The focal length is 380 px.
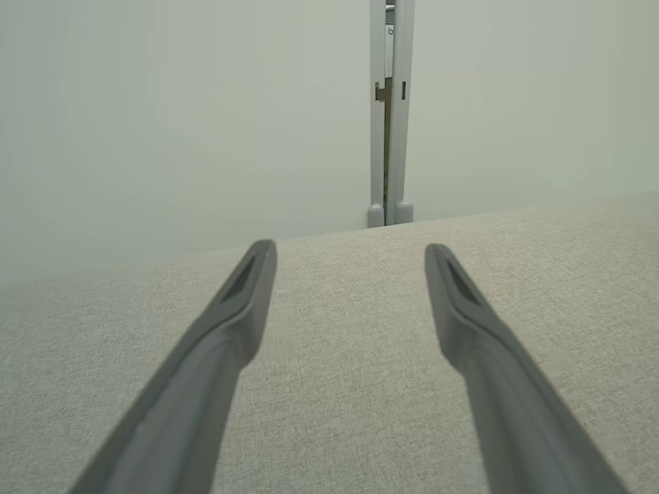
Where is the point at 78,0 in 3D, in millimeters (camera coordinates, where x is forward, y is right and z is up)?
(572, -399, 393)

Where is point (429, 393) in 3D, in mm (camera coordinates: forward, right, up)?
(244, 65, -95)

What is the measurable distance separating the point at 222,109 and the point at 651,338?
698mm

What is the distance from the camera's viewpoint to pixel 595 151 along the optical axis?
0.894 meters

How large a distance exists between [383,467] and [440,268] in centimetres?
15.9

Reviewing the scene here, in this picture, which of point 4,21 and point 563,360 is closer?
point 563,360

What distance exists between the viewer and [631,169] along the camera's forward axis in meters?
0.940

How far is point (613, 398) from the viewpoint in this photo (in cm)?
23.3

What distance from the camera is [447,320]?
0.285ft

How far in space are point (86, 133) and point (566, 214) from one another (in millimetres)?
786

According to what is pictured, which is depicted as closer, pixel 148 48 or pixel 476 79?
pixel 148 48

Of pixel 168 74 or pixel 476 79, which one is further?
pixel 476 79

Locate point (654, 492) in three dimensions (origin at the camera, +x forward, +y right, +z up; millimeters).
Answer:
(187, 171, -130)

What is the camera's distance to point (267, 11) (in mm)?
636

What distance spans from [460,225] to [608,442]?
0.955ft

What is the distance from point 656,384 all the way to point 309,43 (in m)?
0.687

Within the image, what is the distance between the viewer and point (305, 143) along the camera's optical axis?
2.483ft

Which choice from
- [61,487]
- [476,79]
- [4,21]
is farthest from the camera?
[476,79]

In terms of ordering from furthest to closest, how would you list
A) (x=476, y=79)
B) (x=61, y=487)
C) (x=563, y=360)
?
(x=476, y=79) → (x=563, y=360) → (x=61, y=487)

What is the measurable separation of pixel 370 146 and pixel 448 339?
74.2 centimetres

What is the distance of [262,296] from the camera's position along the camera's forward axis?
3.57 inches

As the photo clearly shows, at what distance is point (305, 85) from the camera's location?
2.313 feet

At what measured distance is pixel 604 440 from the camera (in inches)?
8.32
